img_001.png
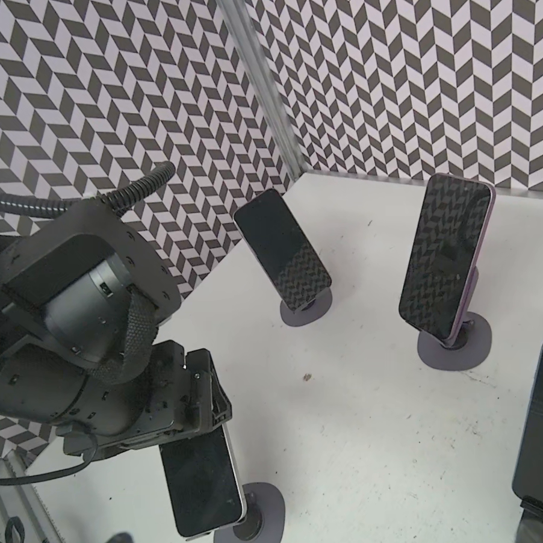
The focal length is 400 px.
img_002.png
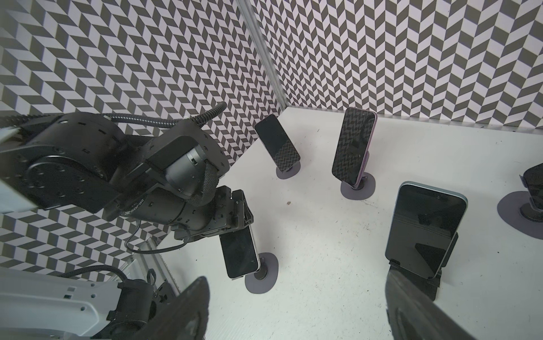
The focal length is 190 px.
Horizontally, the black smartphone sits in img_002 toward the right.
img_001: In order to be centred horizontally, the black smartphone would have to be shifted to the left.
